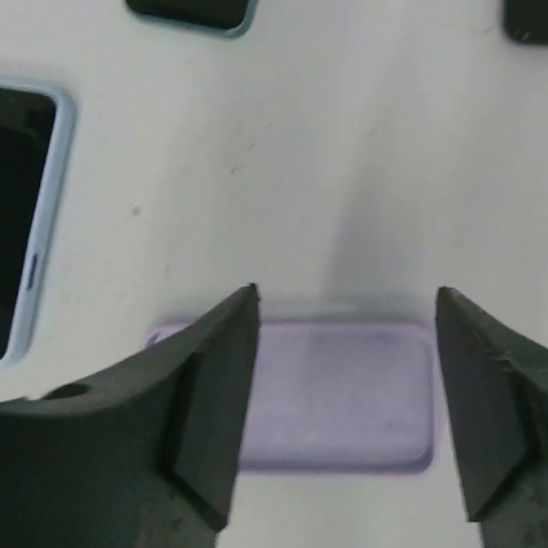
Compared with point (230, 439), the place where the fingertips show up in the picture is higher.
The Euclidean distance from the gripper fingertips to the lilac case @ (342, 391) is 12 cm.
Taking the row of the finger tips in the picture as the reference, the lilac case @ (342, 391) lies below it.
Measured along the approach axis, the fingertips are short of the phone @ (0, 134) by 13 cm.
